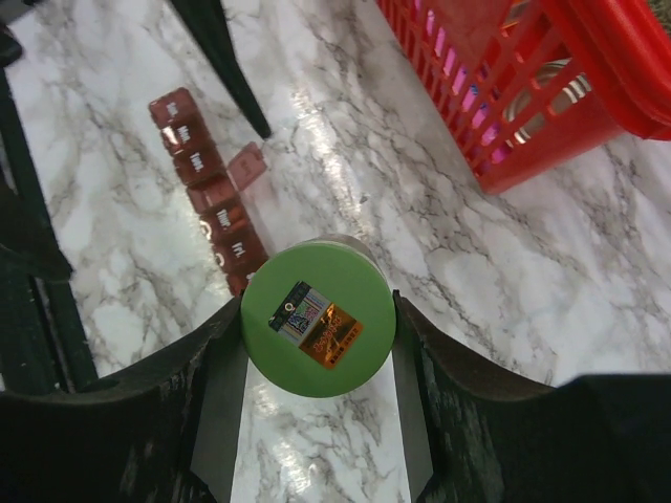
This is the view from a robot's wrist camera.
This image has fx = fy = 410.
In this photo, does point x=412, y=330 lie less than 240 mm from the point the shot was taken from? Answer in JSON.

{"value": true}

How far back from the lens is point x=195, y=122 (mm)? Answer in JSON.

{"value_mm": 360}

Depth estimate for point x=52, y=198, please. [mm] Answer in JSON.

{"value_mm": 382}

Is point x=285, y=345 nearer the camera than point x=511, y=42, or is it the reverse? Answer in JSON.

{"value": "point x=285, y=345"}

